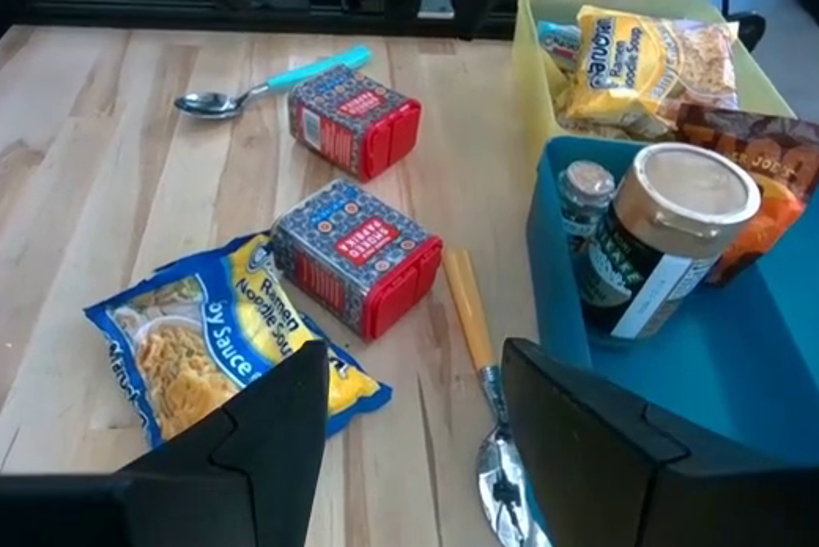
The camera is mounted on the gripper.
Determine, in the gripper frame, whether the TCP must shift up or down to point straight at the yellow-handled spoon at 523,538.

Shift down.

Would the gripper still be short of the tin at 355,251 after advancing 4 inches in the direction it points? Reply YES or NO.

YES

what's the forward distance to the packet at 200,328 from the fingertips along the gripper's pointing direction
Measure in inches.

Something like 5.8 inches.

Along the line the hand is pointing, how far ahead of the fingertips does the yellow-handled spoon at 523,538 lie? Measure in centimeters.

Roughly 8.9 centimeters ahead of the tips.

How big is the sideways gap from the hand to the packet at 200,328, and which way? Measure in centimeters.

Roughly 10.4 centimeters left.

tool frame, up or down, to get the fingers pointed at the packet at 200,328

Move the gripper down.

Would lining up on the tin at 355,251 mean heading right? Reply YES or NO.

NO

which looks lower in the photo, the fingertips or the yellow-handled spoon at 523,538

The yellow-handled spoon at 523,538 is lower in the photo.

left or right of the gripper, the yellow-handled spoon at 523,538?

My answer: right.

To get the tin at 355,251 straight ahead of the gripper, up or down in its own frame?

Move the gripper down.

